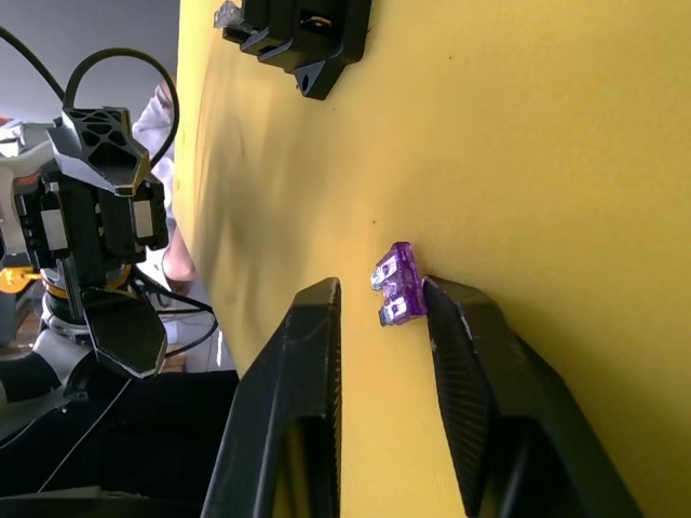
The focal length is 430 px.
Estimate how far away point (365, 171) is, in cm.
12.1
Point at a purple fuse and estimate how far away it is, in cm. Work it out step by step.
Location: (397, 283)
Edges: (389, 250), (406, 321)
Span in the image = sqrt((406 - 389)**2 + (321 - 250)**2) = 73 px
True span ~ 1.8 cm
Distance = focal length * true span / span in the image = 430 * 1.8 / 73 = 10.6 cm
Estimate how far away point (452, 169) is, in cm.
9.1
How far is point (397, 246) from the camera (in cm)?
10.4
